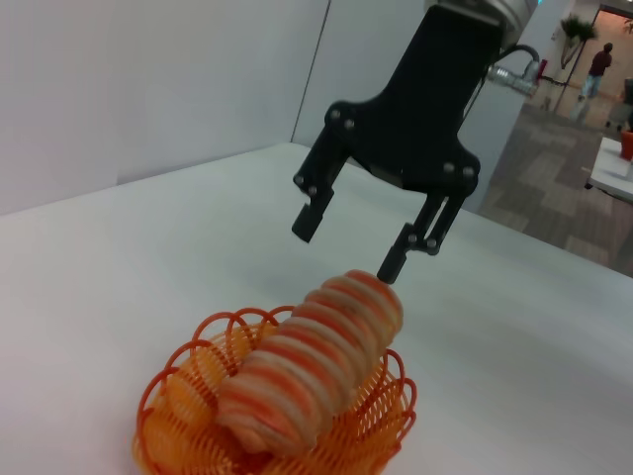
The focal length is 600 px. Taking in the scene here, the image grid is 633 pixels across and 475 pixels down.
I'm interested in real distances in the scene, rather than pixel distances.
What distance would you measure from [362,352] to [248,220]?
0.323 meters

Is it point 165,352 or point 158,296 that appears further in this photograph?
point 158,296

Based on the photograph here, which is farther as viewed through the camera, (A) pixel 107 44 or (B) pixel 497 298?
(B) pixel 497 298

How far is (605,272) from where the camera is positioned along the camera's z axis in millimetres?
783

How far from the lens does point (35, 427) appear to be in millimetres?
316

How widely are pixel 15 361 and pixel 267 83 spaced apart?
0.544 meters

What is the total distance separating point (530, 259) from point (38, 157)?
0.565 meters

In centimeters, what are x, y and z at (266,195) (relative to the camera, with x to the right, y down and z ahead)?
(-5.1, -5.4, 71.4)

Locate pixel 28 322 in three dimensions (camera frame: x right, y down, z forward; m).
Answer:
(-0.182, 0.053, 0.392)

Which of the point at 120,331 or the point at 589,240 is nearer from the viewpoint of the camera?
the point at 120,331

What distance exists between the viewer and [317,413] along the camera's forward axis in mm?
303

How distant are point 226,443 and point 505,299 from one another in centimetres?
38.9

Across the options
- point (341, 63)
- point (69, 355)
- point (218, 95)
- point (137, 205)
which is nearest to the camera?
point (69, 355)

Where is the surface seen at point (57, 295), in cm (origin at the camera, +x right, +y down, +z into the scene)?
(-17.7, 3.9, 42.7)

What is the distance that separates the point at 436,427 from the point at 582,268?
1.512 feet

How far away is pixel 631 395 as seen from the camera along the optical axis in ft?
1.677

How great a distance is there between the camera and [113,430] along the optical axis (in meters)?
0.328

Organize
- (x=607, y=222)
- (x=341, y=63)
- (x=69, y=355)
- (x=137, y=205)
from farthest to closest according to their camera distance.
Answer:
1. (x=607, y=222)
2. (x=341, y=63)
3. (x=137, y=205)
4. (x=69, y=355)

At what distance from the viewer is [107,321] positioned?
414 mm

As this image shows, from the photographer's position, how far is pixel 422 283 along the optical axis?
1.985ft

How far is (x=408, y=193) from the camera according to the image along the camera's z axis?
0.876 m

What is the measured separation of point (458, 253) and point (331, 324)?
0.407 m

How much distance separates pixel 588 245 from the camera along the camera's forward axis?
10.015ft
